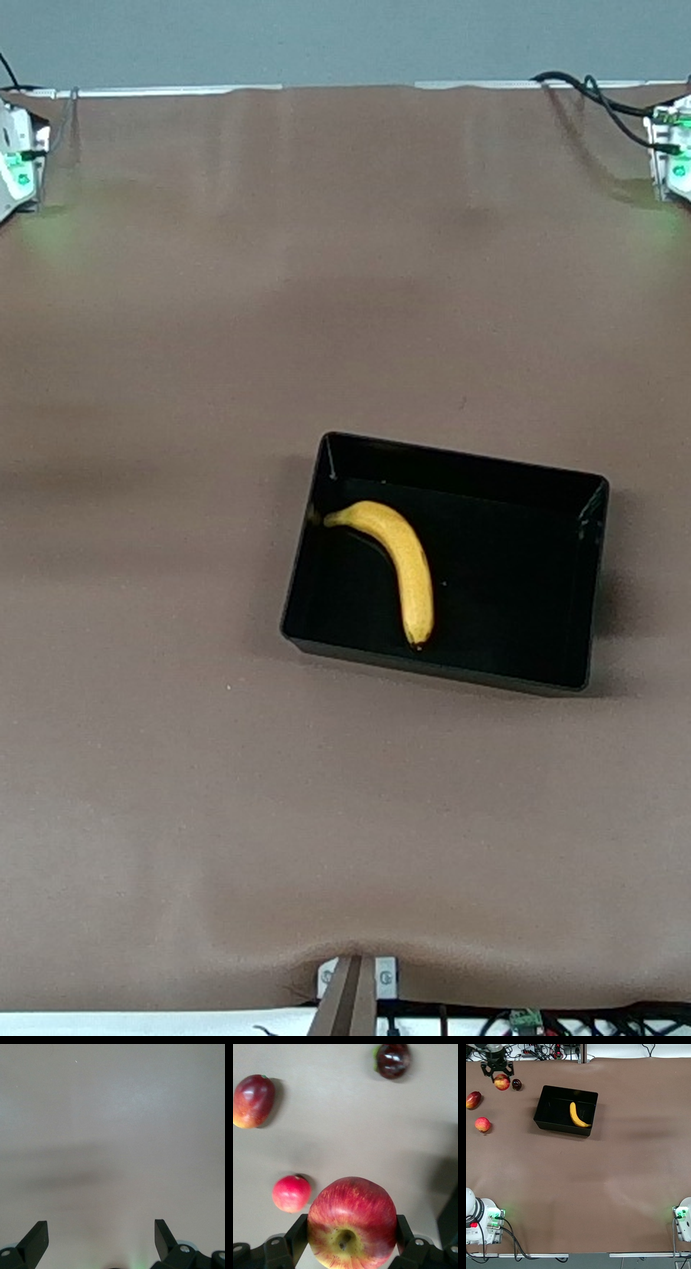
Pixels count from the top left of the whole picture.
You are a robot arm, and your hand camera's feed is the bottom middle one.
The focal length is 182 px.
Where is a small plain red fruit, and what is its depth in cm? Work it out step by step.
Pixel: (291, 1192)
Edge pixels: (273, 1189), (309, 1198)
Size in pixels = sqrt((309 - 273)^2 + (1198 - 1189)^2) = 37 px
Physical size ≈ 7.5 cm
Depth = focal length * physical size / size in pixels = 182 * 7.5 / 37 = 36.9 cm
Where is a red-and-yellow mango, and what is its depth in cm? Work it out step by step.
Pixel: (252, 1100)
Edge pixels: (249, 1127), (257, 1074)
Size in pixels = sqrt((257 - 249)^2 + (1127 - 1074)^2) = 54 px
Physical size ≈ 10.4 cm
Depth = focal length * physical size / size in pixels = 182 * 10.4 / 54 = 35.1 cm
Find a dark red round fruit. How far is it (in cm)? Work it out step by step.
Pixel: (392, 1060)
Edge pixels: (376, 1061), (410, 1061)
Size in pixels = 410 - 376 = 34 px
Physical size ≈ 5.4 cm
Depth = focal length * physical size / size in pixels = 182 * 5.4 / 34 = 28.9 cm
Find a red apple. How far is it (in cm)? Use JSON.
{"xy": [351, 1220], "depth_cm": 12.3}
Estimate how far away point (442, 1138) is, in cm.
34.7
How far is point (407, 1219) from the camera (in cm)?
41.0
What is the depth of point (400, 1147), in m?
0.365
